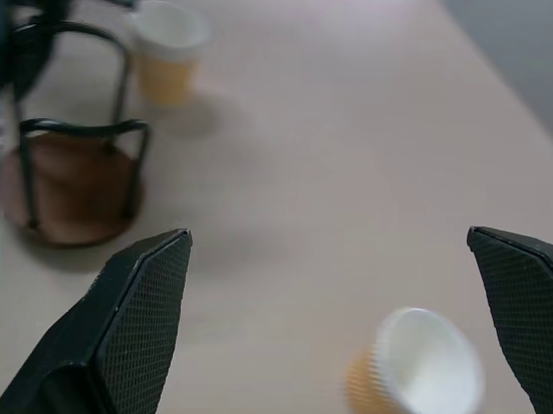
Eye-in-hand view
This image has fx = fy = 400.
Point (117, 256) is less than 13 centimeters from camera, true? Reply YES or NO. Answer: YES
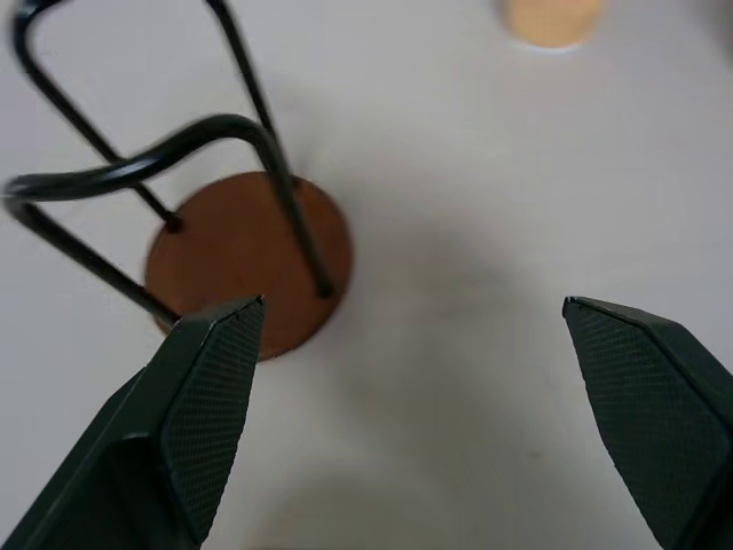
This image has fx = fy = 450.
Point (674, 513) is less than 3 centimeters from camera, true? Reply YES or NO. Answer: NO
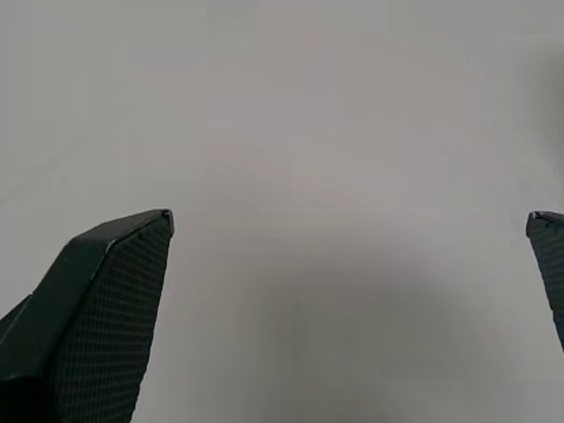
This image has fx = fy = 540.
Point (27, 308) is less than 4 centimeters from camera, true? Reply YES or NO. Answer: NO
